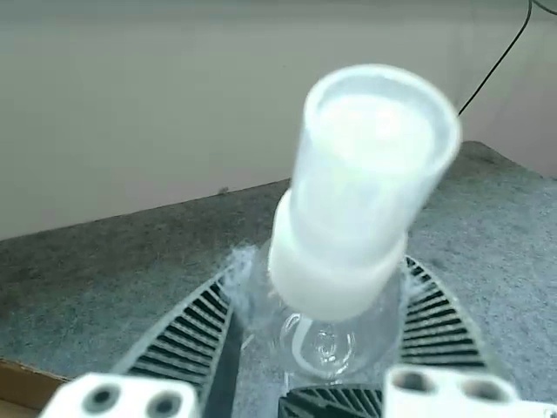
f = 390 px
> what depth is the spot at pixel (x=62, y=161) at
15.5 inches
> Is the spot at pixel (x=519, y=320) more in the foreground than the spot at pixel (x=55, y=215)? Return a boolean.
true
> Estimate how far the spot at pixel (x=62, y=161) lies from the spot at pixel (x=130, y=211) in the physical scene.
3.6 inches
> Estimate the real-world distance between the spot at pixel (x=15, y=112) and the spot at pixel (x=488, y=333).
18.2 inches
